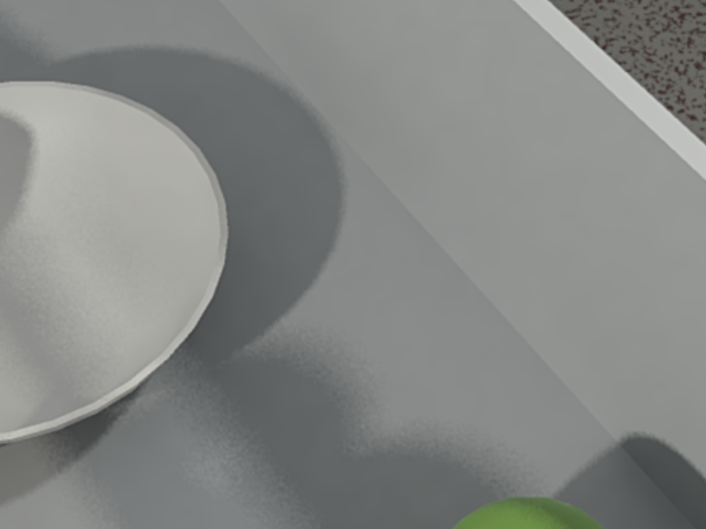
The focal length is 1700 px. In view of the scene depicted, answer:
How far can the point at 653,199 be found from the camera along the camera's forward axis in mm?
520

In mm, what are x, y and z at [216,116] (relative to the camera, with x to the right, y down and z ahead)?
(-60, -65, 750)

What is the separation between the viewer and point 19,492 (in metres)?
0.631

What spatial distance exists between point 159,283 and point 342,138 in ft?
0.368

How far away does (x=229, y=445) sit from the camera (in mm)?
639

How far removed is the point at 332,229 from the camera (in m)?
0.705

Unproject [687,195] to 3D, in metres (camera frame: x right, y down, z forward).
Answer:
(0.099, -0.021, 0.500)

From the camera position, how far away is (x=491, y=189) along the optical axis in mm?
624

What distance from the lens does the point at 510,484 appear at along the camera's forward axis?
621 mm

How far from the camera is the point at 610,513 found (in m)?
0.610

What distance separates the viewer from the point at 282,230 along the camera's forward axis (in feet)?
2.315

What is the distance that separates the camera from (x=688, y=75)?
1677 mm

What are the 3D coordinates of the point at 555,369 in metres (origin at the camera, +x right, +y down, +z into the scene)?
(0.078, 0.040, 0.649)

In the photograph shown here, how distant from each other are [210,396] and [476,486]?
0.361 ft
